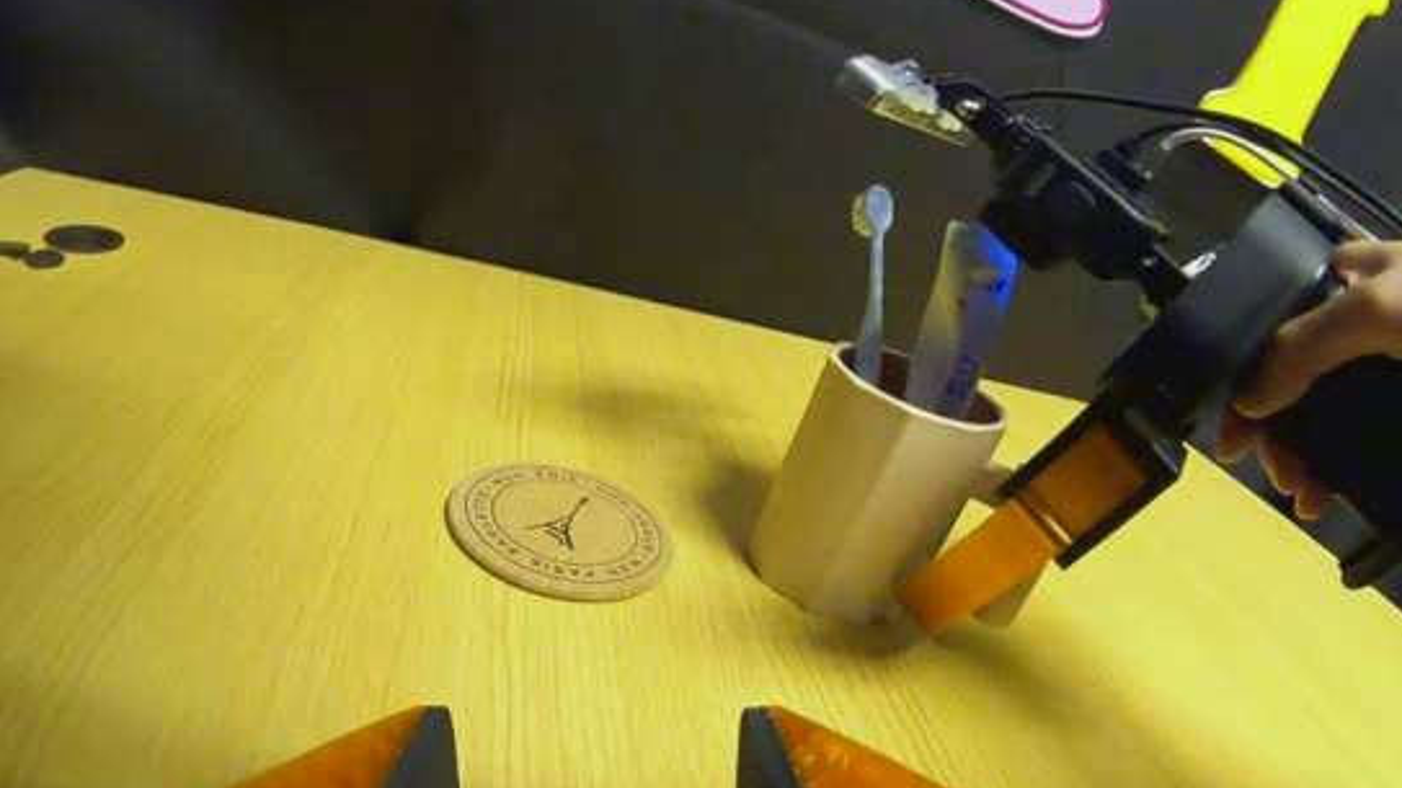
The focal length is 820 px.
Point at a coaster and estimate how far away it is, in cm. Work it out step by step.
Pixel: (543, 520)
Opposite edges: (447, 500), (668, 564)
Size in pixels = √((668 - 447)² + (564 - 500)²) = 230 px
Actual size ≈ 8.8 cm
Distance = focal length × actual size / size in pixels = 820 × 8.8 / 230 = 31.4 cm
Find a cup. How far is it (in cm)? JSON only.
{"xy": [886, 468], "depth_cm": 28.4}
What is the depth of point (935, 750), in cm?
23.3
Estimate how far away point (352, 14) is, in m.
0.488
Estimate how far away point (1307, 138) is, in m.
0.578
